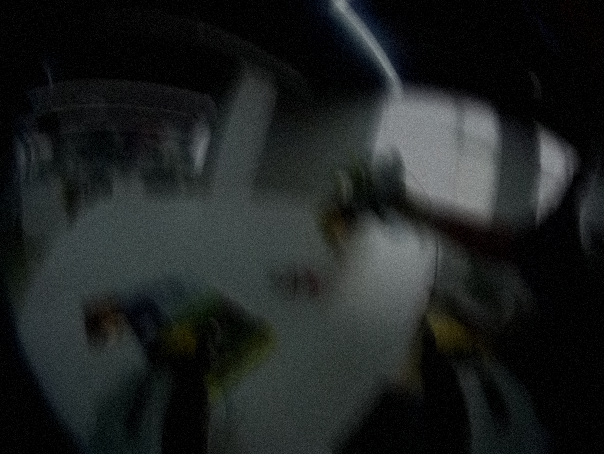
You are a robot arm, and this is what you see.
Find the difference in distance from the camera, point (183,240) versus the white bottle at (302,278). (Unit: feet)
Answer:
About 0.2 ft
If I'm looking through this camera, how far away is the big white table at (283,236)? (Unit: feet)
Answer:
About 1.8 ft
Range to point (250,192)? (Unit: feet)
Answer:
About 12.7 ft
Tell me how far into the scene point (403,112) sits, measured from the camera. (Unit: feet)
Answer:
About 7.1 ft
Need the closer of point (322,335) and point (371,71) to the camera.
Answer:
Point (322,335)
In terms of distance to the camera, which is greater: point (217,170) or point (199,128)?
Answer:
Point (199,128)
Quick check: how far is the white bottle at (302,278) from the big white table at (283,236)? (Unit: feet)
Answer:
About 0.9 ft
